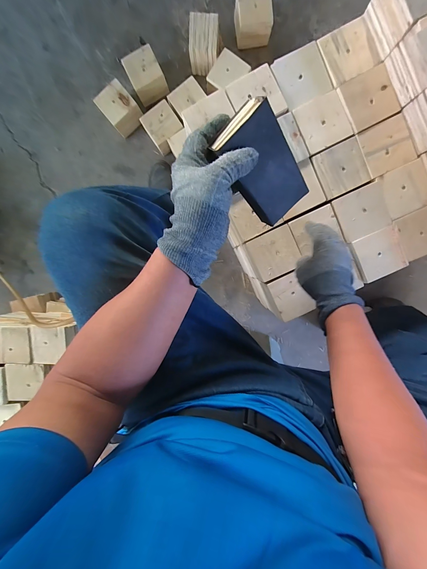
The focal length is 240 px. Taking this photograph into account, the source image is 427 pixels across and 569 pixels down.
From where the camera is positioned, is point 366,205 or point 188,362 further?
point 366,205

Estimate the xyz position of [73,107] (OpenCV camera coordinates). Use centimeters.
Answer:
(-47.1, -59.5, 79.9)

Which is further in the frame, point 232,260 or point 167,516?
point 232,260

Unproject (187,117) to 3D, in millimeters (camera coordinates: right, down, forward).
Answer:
(-51, -326, 463)

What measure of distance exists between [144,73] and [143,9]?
252 millimetres

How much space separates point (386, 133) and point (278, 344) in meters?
0.63

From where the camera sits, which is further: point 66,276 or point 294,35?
point 294,35

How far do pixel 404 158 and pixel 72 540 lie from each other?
2.240 feet

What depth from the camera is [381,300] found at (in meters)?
0.76

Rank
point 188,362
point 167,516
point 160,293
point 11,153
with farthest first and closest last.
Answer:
point 11,153 → point 188,362 → point 160,293 → point 167,516

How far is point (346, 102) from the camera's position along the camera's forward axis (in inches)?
17.65

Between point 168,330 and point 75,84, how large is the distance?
38.55 inches

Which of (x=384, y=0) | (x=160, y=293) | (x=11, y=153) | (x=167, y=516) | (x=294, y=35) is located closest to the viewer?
(x=167, y=516)

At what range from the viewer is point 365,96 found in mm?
446

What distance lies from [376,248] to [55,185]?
100.1cm

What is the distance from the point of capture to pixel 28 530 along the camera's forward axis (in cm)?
14.1

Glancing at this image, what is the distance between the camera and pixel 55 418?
219 mm

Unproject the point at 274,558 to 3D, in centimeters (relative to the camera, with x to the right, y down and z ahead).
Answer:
(4.3, 19.2, 16.6)

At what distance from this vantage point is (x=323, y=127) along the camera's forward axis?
18.16 inches

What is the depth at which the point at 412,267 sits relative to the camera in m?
0.79

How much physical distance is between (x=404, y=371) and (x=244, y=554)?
0.40 m

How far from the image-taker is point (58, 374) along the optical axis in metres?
0.26

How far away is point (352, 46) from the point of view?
44.2 centimetres
